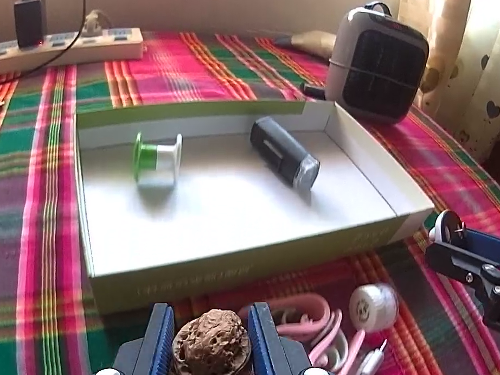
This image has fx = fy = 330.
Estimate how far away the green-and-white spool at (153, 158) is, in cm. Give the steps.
Actual size ≈ 3.1 cm
Edge pixels: (133, 157), (180, 160)
Apparent size = √((180 - 133)² + (160 - 157)²) = 47 px
Distance from the camera = focal length · actual size / apparent size = 330 · 3.1 / 47 = 21.8 cm
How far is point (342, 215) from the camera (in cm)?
23.7
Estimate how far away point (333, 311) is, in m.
0.18
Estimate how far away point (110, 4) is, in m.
0.46
